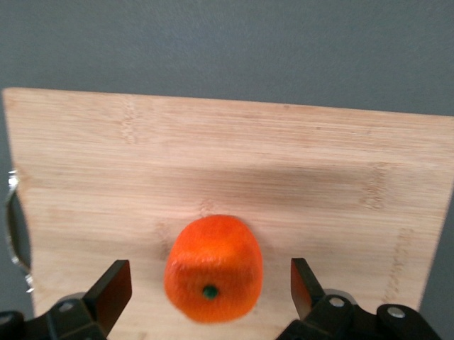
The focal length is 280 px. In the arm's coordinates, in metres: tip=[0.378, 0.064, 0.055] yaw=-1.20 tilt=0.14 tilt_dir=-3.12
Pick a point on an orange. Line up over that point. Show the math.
Orange: pixel (213, 269)
Where the gripper would land: (212, 275)
Error right in the picture ≈ 0.001 m
Error up in the picture ≈ 0.004 m
Picture right, in the arm's axes = (cos(yaw), sin(yaw)) = (cos(-1.20), sin(-1.20)) = (0.362, -0.932)
Picture up, in the arm's axes = (-sin(yaw), cos(yaw)) = (0.932, 0.362)
Move = error right * picture right + error up * picture up = 0.001 * (0.362, -0.932) + 0.004 * (0.932, 0.362) = (0.004, 0.001) m
Target = tip + move = (0.378, 0.064) + (0.004, 0.001) = (0.382, 0.065) m
Length of the move = sqrt(0.004^2 + 0.001^2) = 0.004 m
Lined up before moving (within 0.02 m)? 0.004 < 0.02, so yes
